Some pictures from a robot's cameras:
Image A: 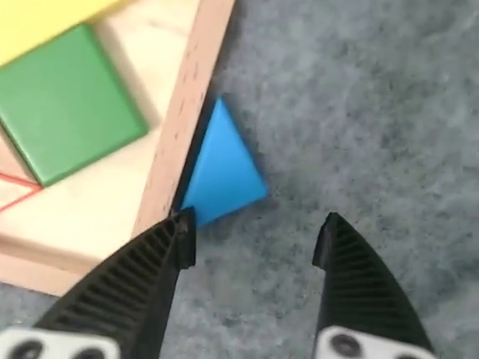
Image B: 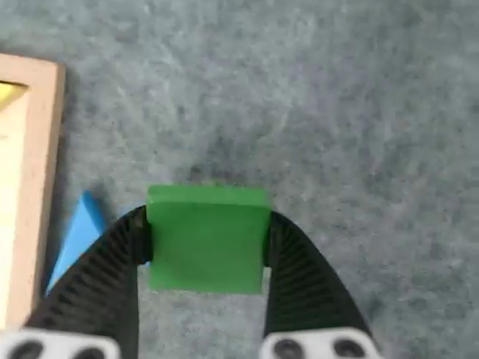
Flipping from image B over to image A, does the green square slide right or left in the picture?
left
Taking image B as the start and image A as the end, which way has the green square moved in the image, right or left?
left
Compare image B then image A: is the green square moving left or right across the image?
left
